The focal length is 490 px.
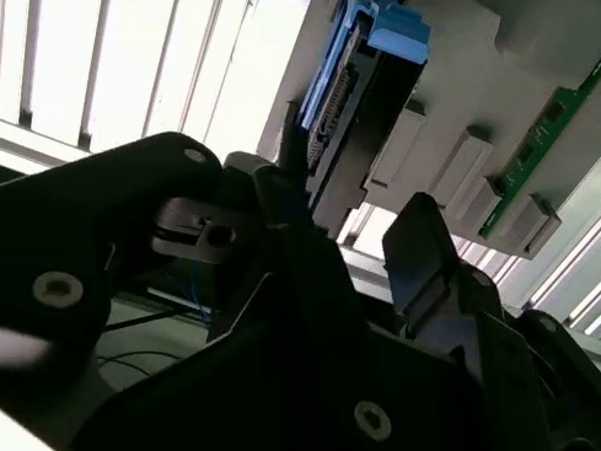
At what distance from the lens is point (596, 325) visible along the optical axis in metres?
0.391

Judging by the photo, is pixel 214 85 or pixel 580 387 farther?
pixel 214 85

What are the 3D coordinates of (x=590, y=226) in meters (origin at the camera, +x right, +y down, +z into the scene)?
(0.208, 0.001, 0.339)

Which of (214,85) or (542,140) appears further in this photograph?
(214,85)

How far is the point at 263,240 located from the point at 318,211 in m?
0.069

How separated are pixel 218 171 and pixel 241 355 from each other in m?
0.047

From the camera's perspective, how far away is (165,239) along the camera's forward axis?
0.104 meters

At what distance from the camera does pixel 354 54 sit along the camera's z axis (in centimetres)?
14.0

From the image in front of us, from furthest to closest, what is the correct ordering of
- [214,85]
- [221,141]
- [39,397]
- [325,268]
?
[221,141] → [214,85] → [325,268] → [39,397]

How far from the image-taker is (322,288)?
0.085 meters

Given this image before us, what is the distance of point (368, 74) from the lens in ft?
0.467

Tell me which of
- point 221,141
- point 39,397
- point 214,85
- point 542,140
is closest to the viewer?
point 39,397

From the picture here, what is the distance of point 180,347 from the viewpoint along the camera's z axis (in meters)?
1.412

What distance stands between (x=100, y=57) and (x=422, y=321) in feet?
0.889

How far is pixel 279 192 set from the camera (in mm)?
113

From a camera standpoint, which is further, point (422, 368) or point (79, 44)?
point (79, 44)

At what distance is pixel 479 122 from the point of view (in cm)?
29.8

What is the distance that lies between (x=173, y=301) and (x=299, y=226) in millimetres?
1275

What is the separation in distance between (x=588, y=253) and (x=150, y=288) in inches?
45.99

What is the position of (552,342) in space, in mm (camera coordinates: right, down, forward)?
(59, 27, 111)

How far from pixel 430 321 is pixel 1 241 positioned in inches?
3.50

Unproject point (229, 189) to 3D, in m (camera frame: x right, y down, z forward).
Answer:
(-0.016, -0.008, 0.114)

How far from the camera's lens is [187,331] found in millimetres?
1367
